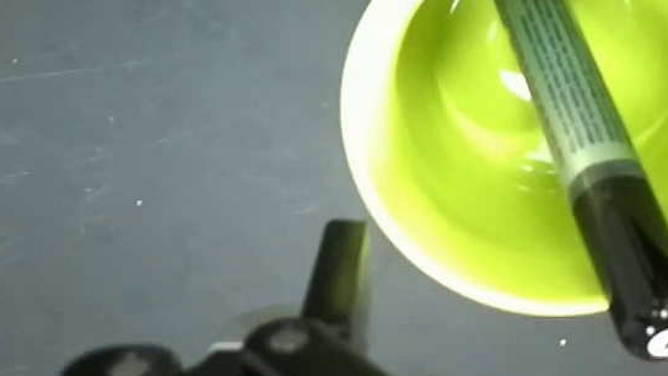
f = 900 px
Q: Find the marker. Give the pixel, then the depth in mm.
A: column 567, row 87, 192 millimetres
Q: need distance the spot at column 506, row 150 to the spot at column 167, row 4
A: Approx. 121 millimetres
Q: Who is nearer to the camera, the spot at column 200, row 37 or the spot at column 495, row 261?
A: The spot at column 495, row 261
